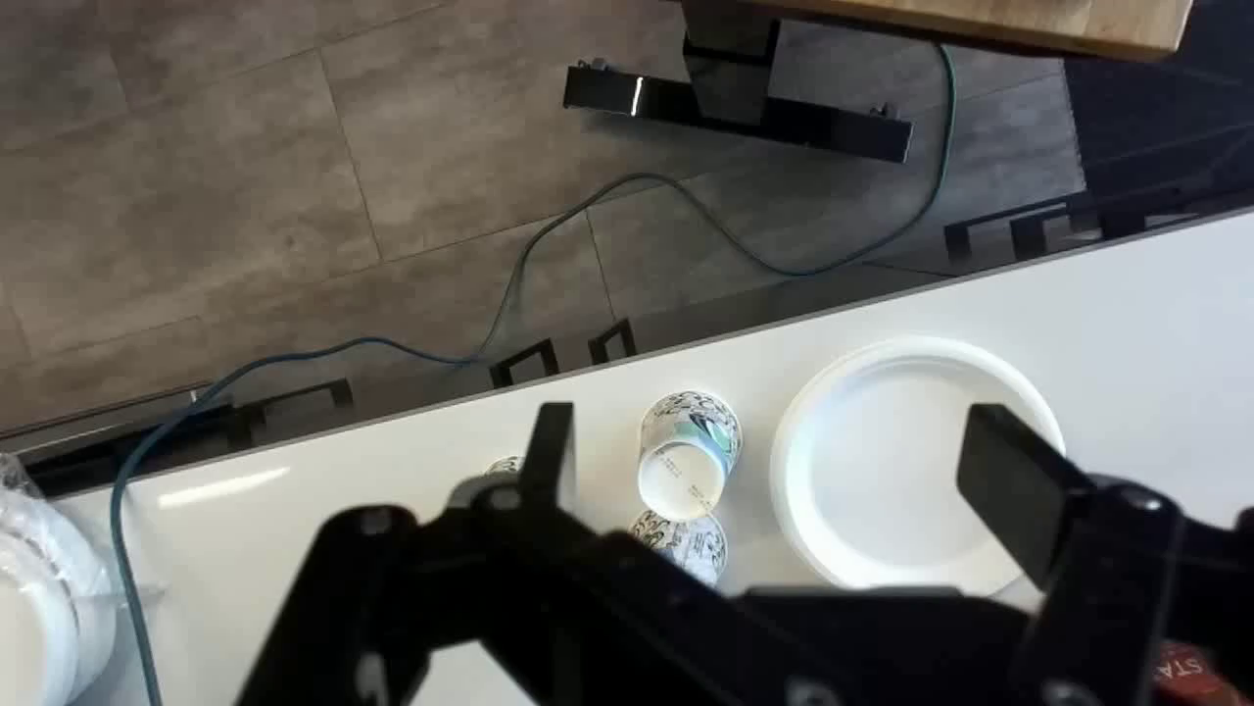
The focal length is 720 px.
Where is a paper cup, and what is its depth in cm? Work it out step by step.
Pixel: (690, 542)
Edge pixels: (649, 511), (726, 562)
Span in pixels = √((726 − 649)² + (562 − 511)²) = 92 px
True span ≈ 7.9 cm
Depth = focal length × true span / span in pixels = 720 × 7.9 / 92 = 61.8 cm
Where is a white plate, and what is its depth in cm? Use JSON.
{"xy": [882, 523], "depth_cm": 60.0}
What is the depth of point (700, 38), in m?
0.887
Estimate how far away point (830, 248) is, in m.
1.384
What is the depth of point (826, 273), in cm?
139.2
